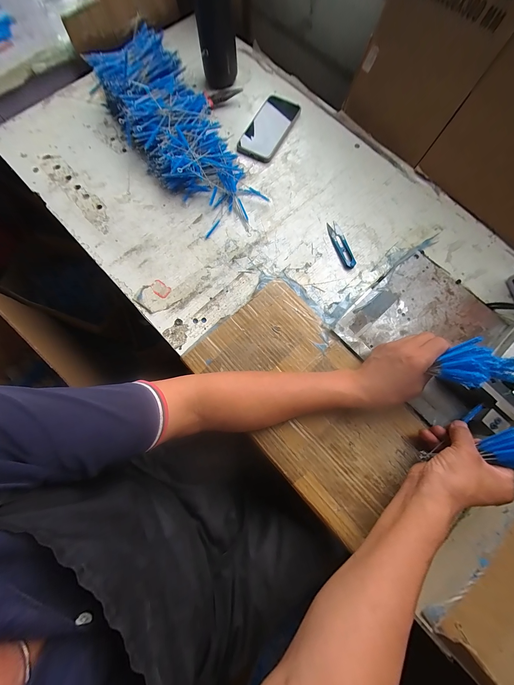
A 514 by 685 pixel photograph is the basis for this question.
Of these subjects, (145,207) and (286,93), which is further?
(286,93)

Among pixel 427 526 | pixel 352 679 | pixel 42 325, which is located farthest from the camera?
pixel 42 325

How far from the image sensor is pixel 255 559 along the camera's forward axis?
0.385 meters

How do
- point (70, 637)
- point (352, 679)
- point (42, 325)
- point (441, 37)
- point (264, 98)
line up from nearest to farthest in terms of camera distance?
1. point (70, 637)
2. point (352, 679)
3. point (441, 37)
4. point (264, 98)
5. point (42, 325)

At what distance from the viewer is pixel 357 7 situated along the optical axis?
567 millimetres

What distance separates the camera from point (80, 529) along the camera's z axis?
0.599 feet

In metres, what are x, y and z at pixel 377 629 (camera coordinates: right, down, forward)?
(0.111, 0.264, 0.223)

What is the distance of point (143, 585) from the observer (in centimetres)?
19.4

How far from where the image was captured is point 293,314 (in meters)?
0.419

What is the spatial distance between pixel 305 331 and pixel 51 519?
36.2 cm

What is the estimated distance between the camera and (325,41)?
601 mm

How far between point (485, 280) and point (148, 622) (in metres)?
0.650

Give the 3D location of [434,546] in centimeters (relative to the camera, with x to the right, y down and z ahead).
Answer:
(18.8, 21.5, 25.6)

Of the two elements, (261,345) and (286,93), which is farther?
(286,93)

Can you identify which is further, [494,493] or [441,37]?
[441,37]

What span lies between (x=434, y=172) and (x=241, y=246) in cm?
42.3

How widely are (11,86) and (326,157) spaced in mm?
717

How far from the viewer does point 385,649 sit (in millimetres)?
216

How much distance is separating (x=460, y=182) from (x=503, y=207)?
88 millimetres

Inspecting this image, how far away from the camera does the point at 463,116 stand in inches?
16.84

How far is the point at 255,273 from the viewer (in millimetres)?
442

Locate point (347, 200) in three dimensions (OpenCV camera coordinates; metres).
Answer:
(0.180, -0.284, 0.485)

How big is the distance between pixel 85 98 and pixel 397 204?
70.3 centimetres
